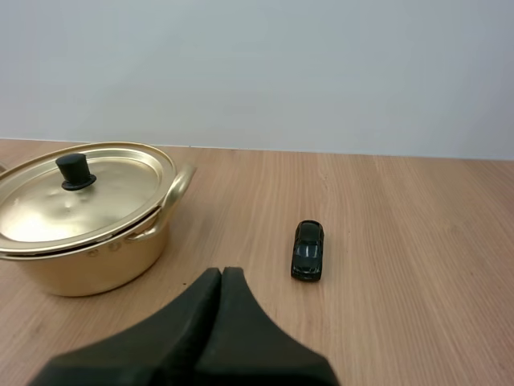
Suppose the right side of the image were blacked out. Would the pot at pixel (86, 209) be hidden?
Answer: No.
Scanning the photo from its right edge to its left, does the centre come after or before the pot at pixel (86, 209)?
Answer: Before.
